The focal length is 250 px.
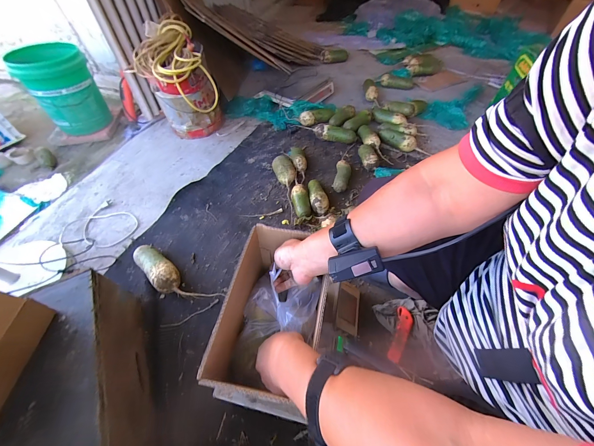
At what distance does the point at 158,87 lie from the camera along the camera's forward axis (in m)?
0.97

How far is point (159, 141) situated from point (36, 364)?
0.96 m

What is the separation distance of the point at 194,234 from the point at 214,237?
0.07 meters

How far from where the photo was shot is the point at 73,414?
44.4cm

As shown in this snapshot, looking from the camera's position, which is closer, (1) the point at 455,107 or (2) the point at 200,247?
(2) the point at 200,247

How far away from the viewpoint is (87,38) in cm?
123.1

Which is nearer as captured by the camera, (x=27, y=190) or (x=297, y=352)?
(x=297, y=352)

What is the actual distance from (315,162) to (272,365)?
0.88m

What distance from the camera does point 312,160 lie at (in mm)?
1084

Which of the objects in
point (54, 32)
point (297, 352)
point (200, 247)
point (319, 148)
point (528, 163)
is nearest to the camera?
point (528, 163)

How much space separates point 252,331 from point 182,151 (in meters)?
0.97

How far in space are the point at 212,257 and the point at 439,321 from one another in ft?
2.24

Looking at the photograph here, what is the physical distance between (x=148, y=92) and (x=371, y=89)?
101.1cm

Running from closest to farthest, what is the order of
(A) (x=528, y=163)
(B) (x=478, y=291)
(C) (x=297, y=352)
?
(A) (x=528, y=163) < (C) (x=297, y=352) < (B) (x=478, y=291)

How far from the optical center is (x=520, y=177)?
0.23 meters

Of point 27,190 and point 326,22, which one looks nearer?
point 27,190

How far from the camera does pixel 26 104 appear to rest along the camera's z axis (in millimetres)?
1423

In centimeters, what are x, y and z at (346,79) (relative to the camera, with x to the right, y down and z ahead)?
(27.1, -78.0, 137.7)

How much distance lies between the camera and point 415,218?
1.041ft

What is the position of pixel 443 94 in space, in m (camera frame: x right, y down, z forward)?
(0.759, -0.664, 1.309)

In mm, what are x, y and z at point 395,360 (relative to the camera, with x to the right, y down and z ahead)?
(242, 337, 620)

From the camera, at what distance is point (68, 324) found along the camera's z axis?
0.54 meters

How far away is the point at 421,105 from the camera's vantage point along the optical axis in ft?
3.85
